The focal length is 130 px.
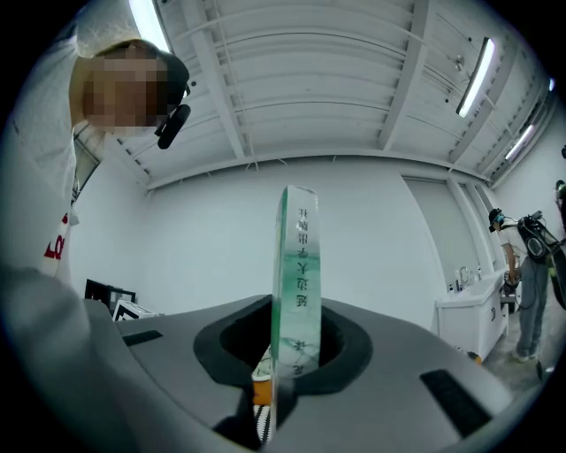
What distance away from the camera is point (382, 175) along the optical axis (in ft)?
5.20

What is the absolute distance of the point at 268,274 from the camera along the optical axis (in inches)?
45.17

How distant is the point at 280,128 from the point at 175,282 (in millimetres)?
2219

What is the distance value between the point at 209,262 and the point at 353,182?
190.4 cm

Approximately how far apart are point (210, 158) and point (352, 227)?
211.3 centimetres

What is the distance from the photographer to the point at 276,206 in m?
1.46

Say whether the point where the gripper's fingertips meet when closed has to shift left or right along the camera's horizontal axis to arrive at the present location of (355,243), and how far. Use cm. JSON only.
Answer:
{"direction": "right", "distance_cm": 67.7}

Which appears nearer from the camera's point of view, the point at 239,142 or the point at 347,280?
the point at 347,280

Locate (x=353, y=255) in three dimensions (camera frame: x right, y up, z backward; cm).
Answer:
(63.0, -25.2, -115.7)

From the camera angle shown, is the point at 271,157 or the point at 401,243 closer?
the point at 401,243

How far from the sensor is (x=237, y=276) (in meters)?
1.16

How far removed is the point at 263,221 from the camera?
4.563ft

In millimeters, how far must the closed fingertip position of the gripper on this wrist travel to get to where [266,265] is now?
1126

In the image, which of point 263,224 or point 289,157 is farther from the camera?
point 289,157

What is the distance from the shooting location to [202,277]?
117.2cm

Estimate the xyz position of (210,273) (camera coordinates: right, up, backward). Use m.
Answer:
(-0.733, -0.450, -1.183)

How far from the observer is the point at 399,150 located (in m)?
1.52

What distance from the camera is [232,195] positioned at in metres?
1.60

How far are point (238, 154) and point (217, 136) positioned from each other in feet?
1.38

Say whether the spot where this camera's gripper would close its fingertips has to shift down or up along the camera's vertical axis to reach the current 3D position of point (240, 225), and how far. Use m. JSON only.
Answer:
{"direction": "up", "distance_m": 0.085}

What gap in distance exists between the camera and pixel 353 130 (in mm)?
1494

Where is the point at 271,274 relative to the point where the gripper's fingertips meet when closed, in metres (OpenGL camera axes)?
(-0.112, -0.359, -1.037)

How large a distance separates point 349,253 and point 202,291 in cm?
146.0

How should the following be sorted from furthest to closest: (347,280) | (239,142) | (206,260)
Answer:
(239,142), (206,260), (347,280)

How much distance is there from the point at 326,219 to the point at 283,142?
4.045 ft

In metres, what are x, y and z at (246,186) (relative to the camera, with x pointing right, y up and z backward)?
(-0.504, 0.539, -1.646)

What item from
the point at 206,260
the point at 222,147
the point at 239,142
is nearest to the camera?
the point at 206,260
